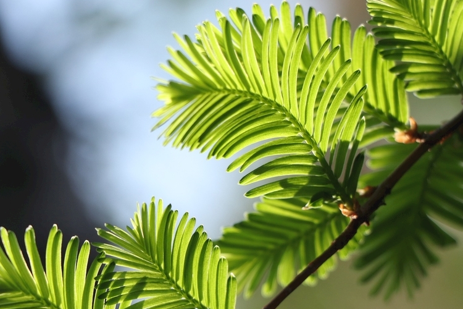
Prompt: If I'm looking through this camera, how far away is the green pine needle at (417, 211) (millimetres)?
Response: 174 millimetres.

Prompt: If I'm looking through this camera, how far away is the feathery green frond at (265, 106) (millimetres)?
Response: 133 millimetres.

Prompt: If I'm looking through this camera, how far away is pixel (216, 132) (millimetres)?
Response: 137 millimetres.

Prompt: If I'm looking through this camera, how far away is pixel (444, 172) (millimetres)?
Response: 168 millimetres.

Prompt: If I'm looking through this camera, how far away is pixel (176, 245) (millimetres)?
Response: 126 millimetres.

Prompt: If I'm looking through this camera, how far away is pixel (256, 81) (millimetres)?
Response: 131 millimetres.

